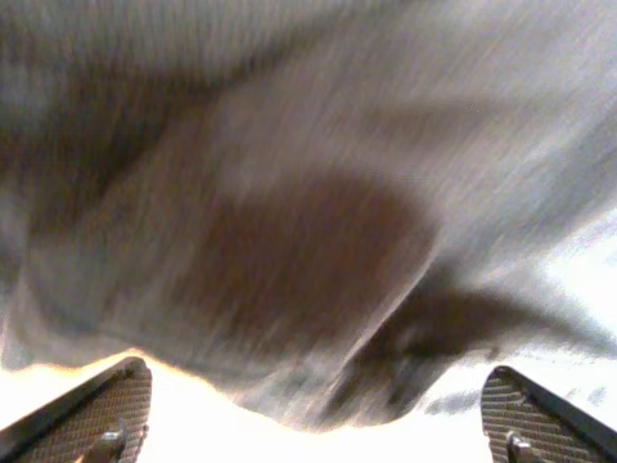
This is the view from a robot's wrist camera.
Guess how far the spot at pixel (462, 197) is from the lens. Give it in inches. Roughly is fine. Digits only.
3
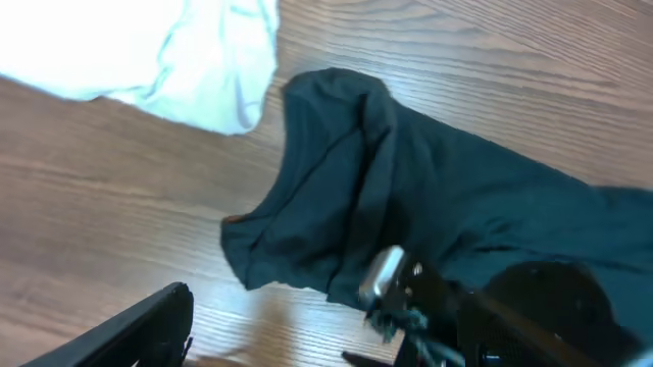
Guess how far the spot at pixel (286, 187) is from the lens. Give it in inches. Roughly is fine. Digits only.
15
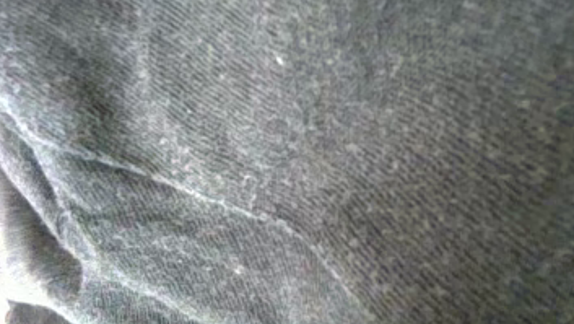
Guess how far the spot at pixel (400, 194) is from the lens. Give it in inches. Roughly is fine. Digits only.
3
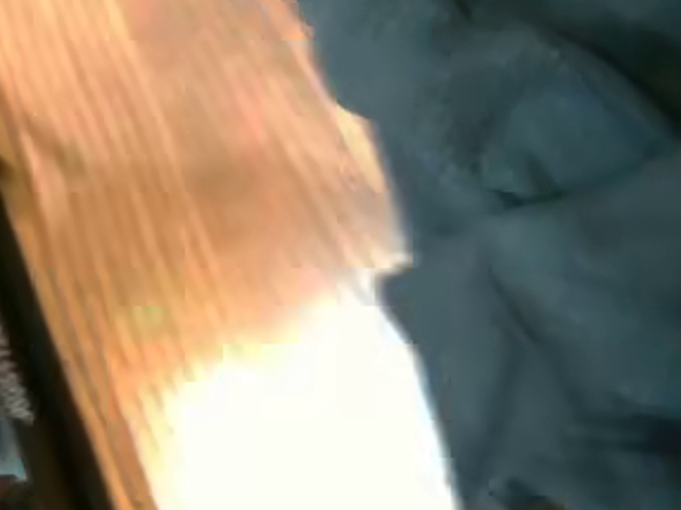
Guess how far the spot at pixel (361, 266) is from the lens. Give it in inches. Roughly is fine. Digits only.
7
